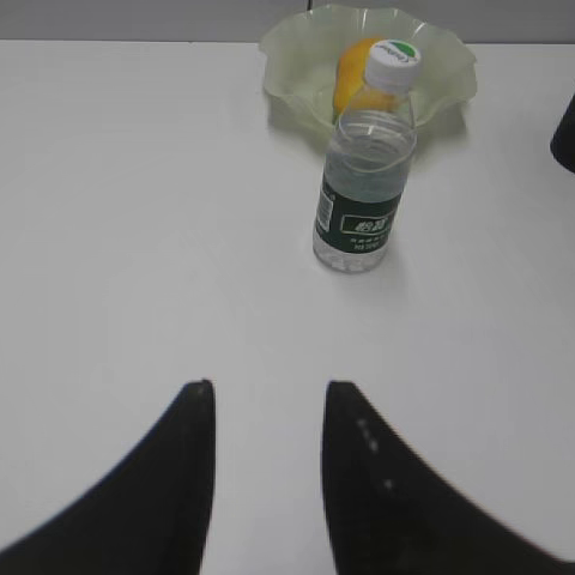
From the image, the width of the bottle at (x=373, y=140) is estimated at 5.3cm.
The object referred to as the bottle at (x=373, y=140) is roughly 16.6cm long.
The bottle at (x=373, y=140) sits 36.9cm from the camera.
